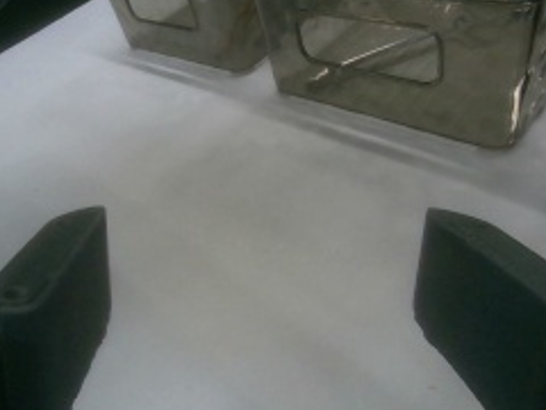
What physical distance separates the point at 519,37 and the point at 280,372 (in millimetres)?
164

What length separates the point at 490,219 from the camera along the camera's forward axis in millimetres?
226

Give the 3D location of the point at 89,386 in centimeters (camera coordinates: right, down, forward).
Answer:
(-7.8, 7.7, 20.2)

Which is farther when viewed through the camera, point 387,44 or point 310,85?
point 310,85

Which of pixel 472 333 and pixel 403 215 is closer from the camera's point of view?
pixel 472 333

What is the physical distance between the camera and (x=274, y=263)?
23.1 centimetres

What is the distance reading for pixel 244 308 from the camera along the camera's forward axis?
216mm

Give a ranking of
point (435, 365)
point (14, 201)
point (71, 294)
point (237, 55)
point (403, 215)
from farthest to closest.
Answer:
point (237, 55), point (14, 201), point (403, 215), point (435, 365), point (71, 294)

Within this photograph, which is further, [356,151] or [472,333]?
[356,151]

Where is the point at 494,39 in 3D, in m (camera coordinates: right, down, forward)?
(0.090, -0.068, 0.214)

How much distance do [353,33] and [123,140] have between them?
0.541ft

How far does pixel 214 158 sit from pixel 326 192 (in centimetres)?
7.5

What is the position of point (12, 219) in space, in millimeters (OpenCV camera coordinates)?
(-162, 9, 292)

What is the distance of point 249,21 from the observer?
338 millimetres

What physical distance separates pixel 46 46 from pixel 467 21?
0.411 meters

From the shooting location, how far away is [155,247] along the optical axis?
0.252 metres

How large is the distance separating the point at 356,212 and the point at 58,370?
190 millimetres

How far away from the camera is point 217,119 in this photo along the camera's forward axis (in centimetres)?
32.4

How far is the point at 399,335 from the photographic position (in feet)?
0.640

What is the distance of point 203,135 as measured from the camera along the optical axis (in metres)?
0.313

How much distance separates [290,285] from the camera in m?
0.220

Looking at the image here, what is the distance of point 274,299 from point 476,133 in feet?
0.418

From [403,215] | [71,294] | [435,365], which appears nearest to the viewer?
[71,294]
